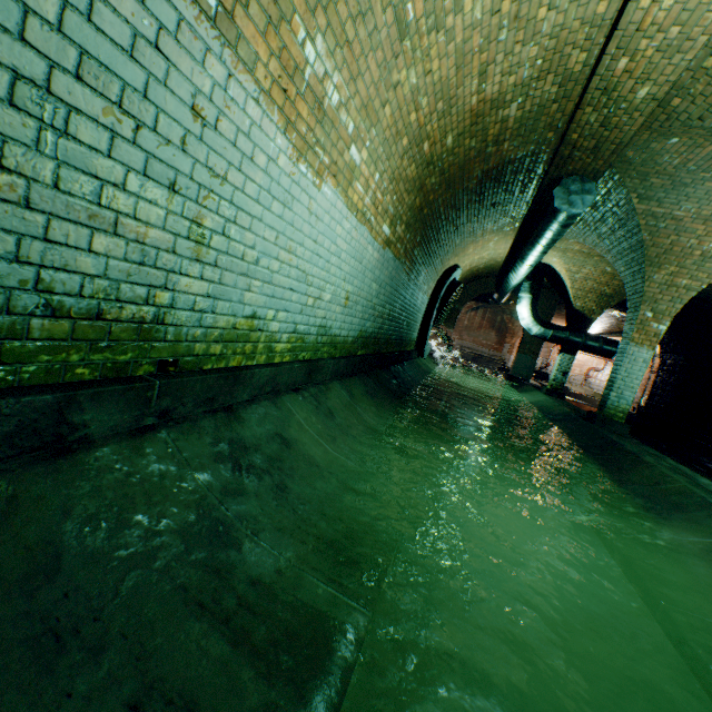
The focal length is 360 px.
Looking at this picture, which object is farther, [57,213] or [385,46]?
[385,46]

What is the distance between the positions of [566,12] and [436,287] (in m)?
7.73

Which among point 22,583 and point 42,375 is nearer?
point 22,583

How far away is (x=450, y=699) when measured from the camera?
4.56 feet

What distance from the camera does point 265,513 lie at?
1.87 meters

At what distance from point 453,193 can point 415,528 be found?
596cm

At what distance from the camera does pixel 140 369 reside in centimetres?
183

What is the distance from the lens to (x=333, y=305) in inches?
156

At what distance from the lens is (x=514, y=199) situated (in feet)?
26.2

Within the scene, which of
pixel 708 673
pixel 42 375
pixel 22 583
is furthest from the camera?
pixel 708 673

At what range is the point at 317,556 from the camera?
174cm

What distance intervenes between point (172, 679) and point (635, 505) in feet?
15.2

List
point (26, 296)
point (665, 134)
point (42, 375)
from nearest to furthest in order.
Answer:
point (26, 296)
point (42, 375)
point (665, 134)

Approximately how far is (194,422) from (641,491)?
5.07 meters

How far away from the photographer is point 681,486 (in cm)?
423

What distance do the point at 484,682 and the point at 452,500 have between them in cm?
167

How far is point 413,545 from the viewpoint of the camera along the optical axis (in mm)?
2309

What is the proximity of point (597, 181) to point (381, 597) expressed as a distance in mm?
7696

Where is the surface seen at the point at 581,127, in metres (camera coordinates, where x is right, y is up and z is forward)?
(3.20, 3.25, 5.05)

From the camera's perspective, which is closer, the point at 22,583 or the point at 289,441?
the point at 22,583

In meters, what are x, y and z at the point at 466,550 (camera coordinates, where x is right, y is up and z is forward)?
(0.76, -1.33, 2.44)

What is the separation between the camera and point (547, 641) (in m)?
1.83

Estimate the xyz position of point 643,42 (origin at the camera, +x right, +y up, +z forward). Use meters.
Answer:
(2.90, 3.16, 3.59)
